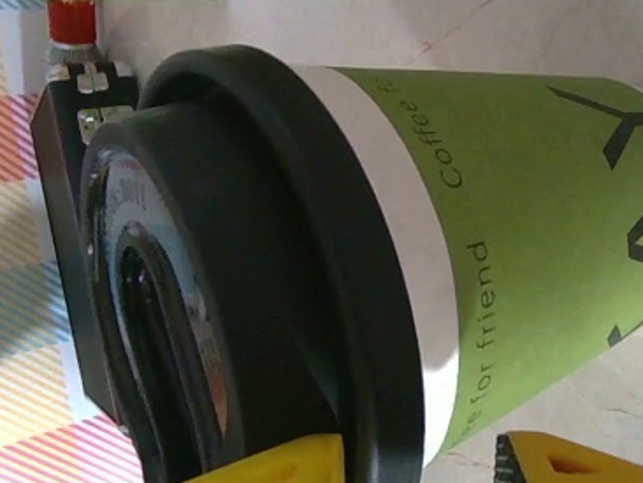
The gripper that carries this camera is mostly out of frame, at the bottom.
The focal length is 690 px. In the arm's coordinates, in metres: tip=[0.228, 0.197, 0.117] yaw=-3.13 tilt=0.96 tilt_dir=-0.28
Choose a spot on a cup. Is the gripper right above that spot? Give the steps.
Cup: at (561, 225)
Where the gripper would land: (422, 469)
Gap right in the picture: about -0.009 m (measured in the arm's xy plane; from this camera angle, the point appears right of the landing spot)
Gap up in the picture: about 0.027 m
Picture right, in the arm's axes = (cos(yaw), sin(yaw)) = (cos(-3.13), sin(-3.13)) = (-1.000, -0.012)
Picture up, in the arm's axes = (-sin(yaw), cos(yaw)) = (0.012, -1.000)
Move = gap right * picture right + gap up * picture up = -0.009 * (-1.000, -0.012) + 0.027 * (0.012, -1.000) = (0.009, -0.027) m
New position = tip + move = (0.228, 0.197) + (0.009, -0.027) = (0.237, 0.170) m
Distance to move = sqrt(0.009^2 + (-0.027)^2) = 0.028 m
Lined up (within 0.02 m)? 0.028 >= 0.02, so no
